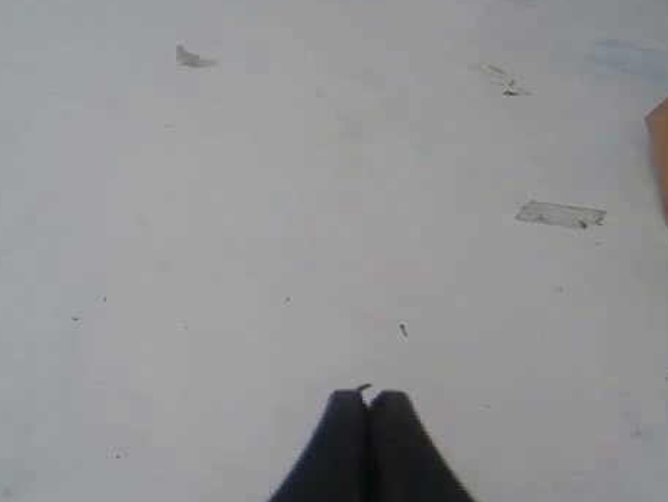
how far away is point column 345, row 41 from the camera in this shot
[A] 13.2 inches
[B] 21.4 inches
[C] 8.1 inches
B
What distance is point column 213, row 409 from the camera at?
[A] 7.8 inches
[B] 11.2 inches
B
Verify: point column 625, row 476 has smaller depth from the camera than point column 179, row 259.
[A] No
[B] Yes
B
How far from point column 232, row 118 is point column 625, row 476?
[A] 88.9 inches
[B] 11.8 inches
[C] 45.3 inches
[D] 23.1 inches
B
For this image, determine the depth of point column 380, row 267.
[A] 7.7 inches
[B] 14.1 inches
[C] 25.5 inches
[D] 46.2 inches
B
